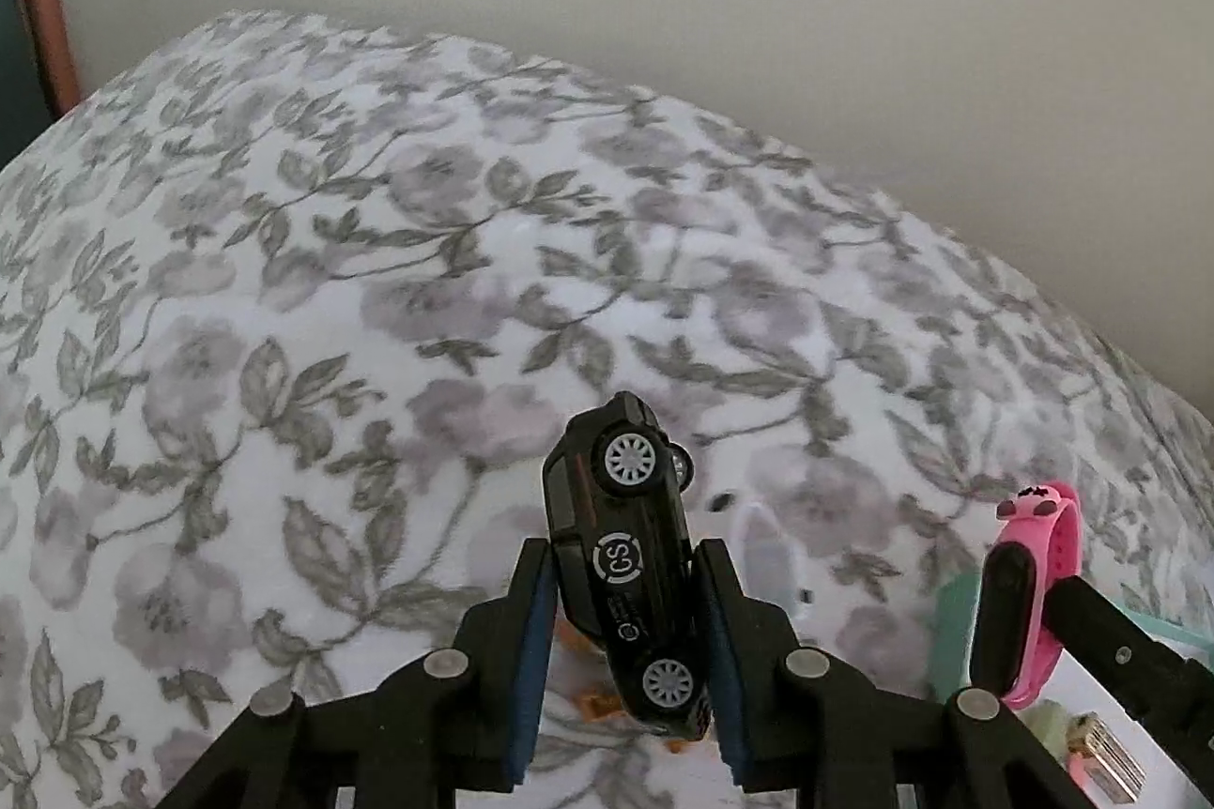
Input: If the robot exchanged the positions of the black toy car seen at (612,478) and the pink watch seen at (1045,558), would the pink watch seen at (1045,558) appear on the left or right of the black toy car seen at (612,478)?
Output: Left.
Input: Taking error as where the robot ended minus where it should be, in image x increasing rightward: if it should be at the black toy car seen at (612,478) but ended at the pink watch seen at (1045,558), is the error negative or positive?
Output: Positive.
